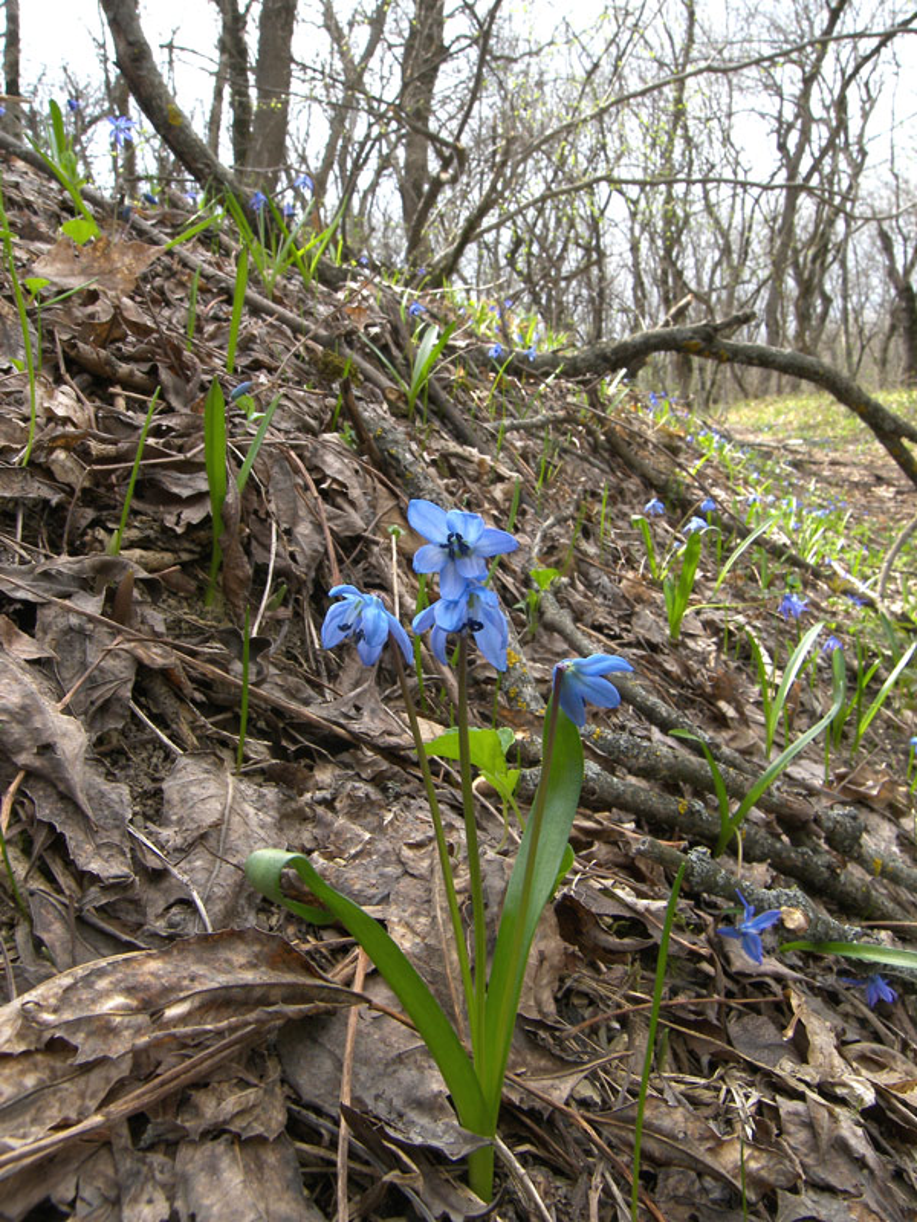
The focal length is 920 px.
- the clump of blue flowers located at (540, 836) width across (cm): 7
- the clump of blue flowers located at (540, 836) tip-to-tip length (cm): 16
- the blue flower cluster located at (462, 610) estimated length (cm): 7
